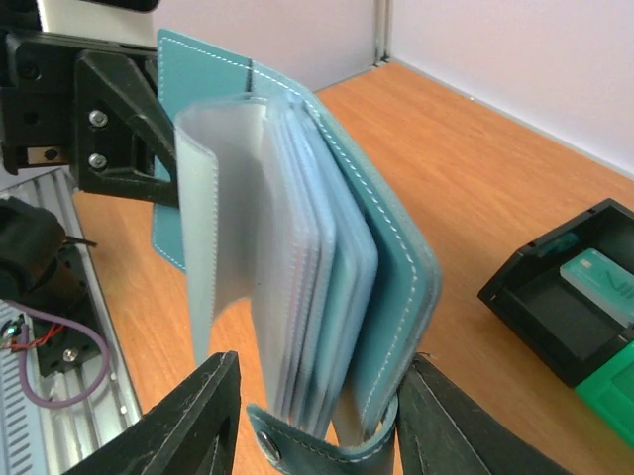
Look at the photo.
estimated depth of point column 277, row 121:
11 centimeters
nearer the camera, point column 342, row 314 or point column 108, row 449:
Point column 108, row 449
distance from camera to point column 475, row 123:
68 centimeters
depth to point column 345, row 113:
74 centimeters
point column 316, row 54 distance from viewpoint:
84 centimeters
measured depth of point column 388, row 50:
90 centimeters
